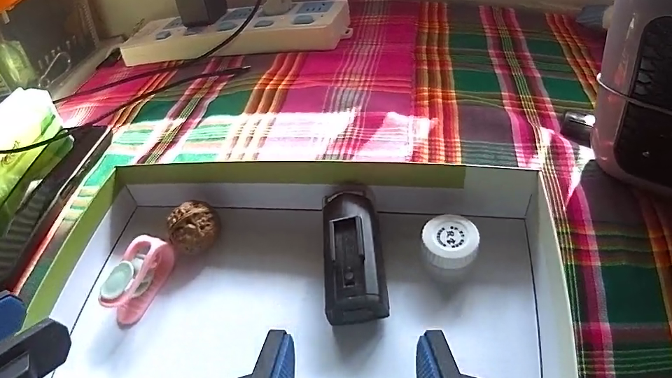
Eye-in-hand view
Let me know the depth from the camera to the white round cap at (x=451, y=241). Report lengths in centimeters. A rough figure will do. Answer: 19 cm.
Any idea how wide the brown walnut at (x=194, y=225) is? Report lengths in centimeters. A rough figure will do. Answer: 3 cm.
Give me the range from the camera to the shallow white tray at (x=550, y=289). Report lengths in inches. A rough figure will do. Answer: 6 in.
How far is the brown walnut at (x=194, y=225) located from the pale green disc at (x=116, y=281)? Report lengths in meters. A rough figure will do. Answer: 0.05 m.
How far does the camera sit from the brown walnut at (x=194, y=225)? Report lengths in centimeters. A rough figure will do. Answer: 21 cm.
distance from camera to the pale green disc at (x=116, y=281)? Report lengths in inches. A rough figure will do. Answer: 7 in.
